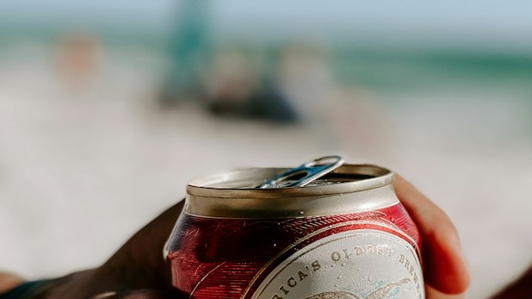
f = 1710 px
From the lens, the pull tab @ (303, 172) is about 0.437 metres away.
